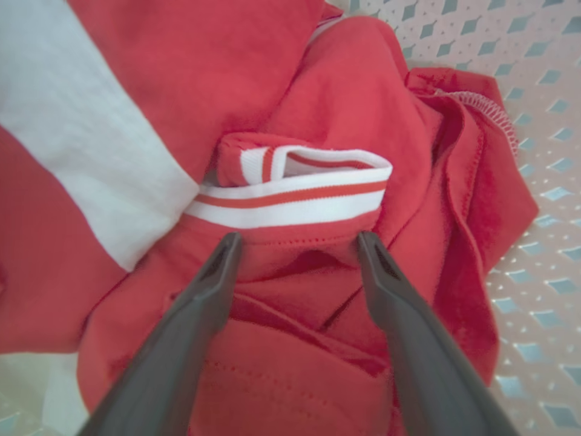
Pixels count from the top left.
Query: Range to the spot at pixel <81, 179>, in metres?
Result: Roughly 0.099 metres.
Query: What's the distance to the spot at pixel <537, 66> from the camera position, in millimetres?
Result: Roughly 111 millimetres.
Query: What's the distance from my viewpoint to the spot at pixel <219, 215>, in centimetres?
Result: Roughly 11.6 centimetres.
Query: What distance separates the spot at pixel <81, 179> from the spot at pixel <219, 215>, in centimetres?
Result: Roughly 4.8 centimetres.
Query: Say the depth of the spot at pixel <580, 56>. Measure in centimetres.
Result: Roughly 9.8 centimetres.
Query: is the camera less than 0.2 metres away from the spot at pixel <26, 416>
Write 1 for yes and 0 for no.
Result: 1
